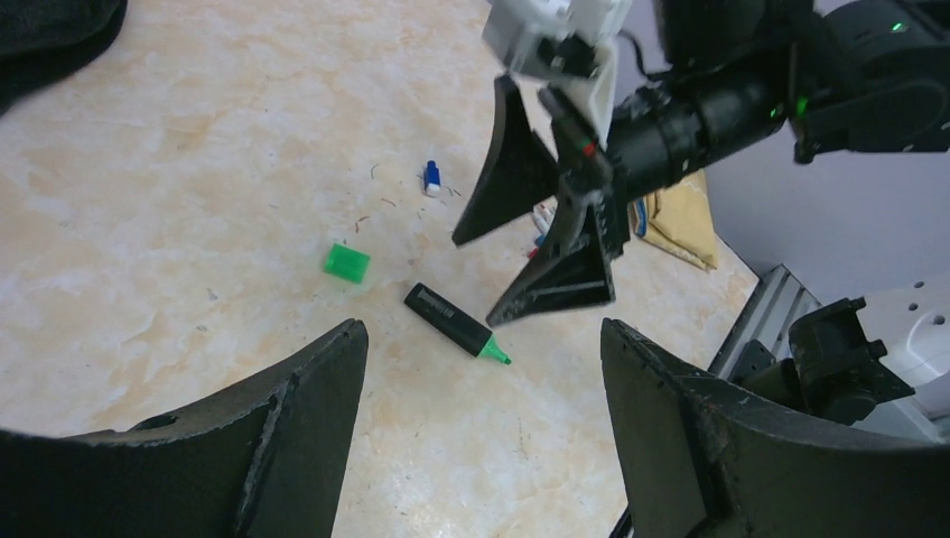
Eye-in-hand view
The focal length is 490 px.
range to the black marker from gripper tips - 23.9cm.
